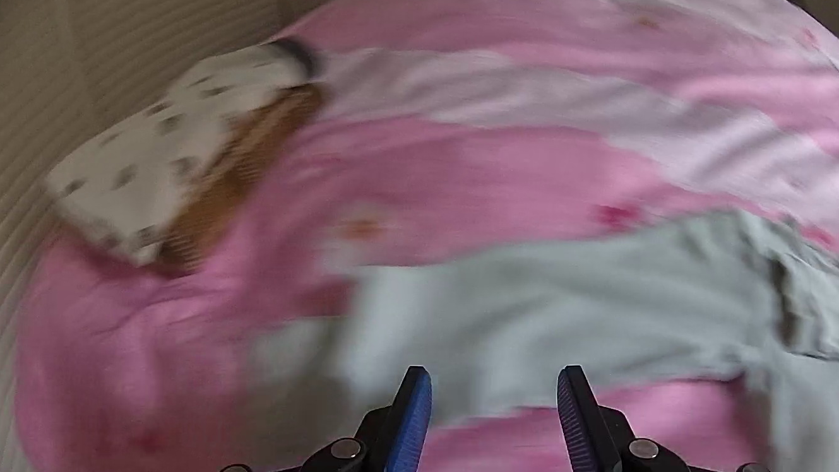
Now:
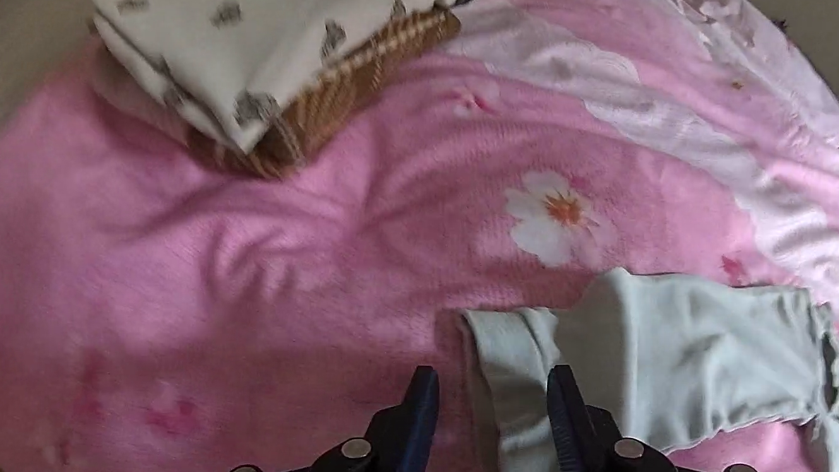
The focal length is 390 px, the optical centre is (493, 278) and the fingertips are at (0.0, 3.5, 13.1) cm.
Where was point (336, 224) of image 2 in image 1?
[229, 292]
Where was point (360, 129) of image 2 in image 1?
[247, 213]
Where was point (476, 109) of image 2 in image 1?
[323, 164]
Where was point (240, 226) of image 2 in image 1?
[157, 311]
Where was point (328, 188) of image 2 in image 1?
[227, 266]
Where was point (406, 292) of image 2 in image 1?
[240, 329]
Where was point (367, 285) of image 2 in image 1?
[217, 331]
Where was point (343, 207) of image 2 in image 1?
[236, 278]
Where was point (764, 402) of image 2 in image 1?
[629, 363]
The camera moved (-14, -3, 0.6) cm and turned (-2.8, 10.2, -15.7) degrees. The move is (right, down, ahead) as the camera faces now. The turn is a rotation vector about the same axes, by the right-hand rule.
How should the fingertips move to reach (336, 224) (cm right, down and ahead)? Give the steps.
In image 1: (229, 292)
Lens distortion: too large to triangulate
Depth by eye ~ 18.4 cm
Right of the camera ~ -7.9 cm
Down from the camera ~ -2.7 cm
From the fingertips = (right, down, depth) - fingertips = (-7.9, -2.7, 18.4) - (0.0, 3.5, 13.1) = (-7.9, -6.2, 5.3) cm
Between the fingers? no
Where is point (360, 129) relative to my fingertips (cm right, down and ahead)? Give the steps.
In image 1: (247, 213)
Lens distortion: too large to triangulate
Depth by eye ~ 22.0 cm
Right of the camera ~ -8.3 cm
Down from the camera ~ -9.3 cm
From the fingertips = (right, down, depth) - fingertips = (-8.3, -9.3, 22.0) - (0.0, 3.5, 13.1) = (-8.3, -12.8, 8.9) cm
Between the fingers? no
